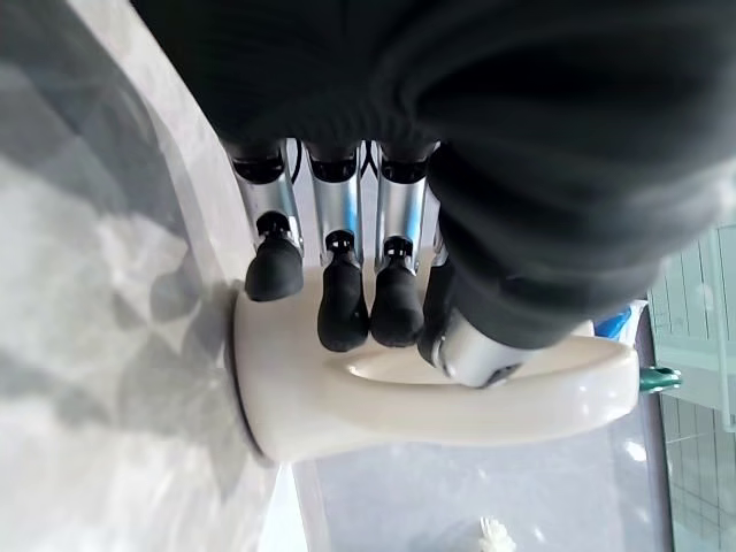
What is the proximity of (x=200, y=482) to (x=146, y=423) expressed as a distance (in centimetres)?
3.1

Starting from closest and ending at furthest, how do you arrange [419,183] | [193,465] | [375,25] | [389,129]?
[375,25], [389,129], [193,465], [419,183]

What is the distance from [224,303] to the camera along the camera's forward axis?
0.479 ft

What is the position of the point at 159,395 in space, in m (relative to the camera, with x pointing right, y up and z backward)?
(-0.048, -0.022, -0.081)

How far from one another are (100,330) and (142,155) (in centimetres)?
5.1

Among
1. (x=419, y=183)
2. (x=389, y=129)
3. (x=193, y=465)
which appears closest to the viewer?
(x=389, y=129)

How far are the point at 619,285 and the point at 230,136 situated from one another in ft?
0.28

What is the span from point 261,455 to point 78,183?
5.28 inches

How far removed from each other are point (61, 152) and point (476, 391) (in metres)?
0.13

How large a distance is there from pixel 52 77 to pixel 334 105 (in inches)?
1.91

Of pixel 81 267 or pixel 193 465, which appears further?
pixel 193 465

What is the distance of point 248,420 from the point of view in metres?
0.15

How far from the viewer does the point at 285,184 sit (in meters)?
0.12

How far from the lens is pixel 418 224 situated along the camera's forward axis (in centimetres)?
13.5

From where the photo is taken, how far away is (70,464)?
54 mm

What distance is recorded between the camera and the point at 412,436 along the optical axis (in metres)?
0.14

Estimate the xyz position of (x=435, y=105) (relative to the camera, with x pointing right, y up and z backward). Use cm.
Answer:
(0.9, 2.8, -5.2)

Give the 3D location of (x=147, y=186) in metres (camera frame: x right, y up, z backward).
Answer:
(-0.058, 0.029, -0.092)

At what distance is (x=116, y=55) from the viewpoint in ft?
0.28

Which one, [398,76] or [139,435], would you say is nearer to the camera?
[398,76]

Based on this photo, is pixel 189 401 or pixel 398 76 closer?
pixel 398 76

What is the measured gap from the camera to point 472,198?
0.06m

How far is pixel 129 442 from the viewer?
69 mm
